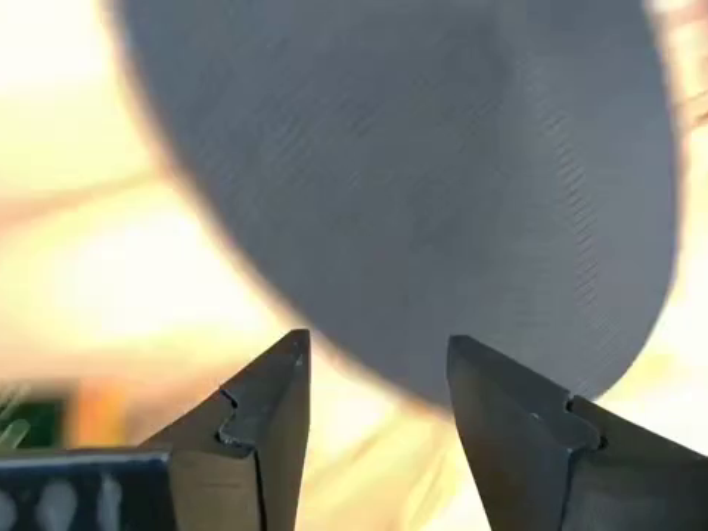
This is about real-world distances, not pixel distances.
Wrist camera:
Measured point to point, pixel (623, 441) and pixel (61, 280) are 12.0 centimeters apart.
From the viewpoint of this photo, pixel (623, 441) is 6.2 centimeters away.
Of pixel (75, 214) and pixel (388, 154), the camera is closer to pixel (75, 214).
